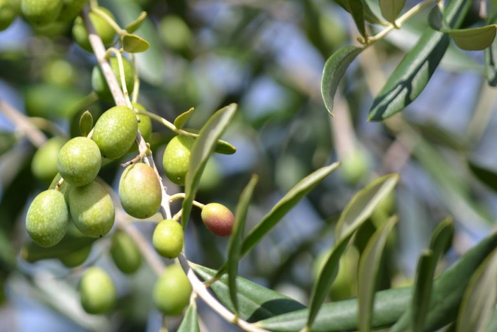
Verify: width of the green olive at pixel [47, 218] > 3 cm? no
Jaw opening for the unripe olive at pixel [91, 210]? Somewhere near 1.6 cm.
Quick check: how far is the sunlit leaf at pixel [336, 72] from the green olive at pixel [47, 218]? Approximately 12.6 cm.
How long does the narrow green leaf at pixel [239, 239] measure from end to end? I'd guess 4.8 cm.
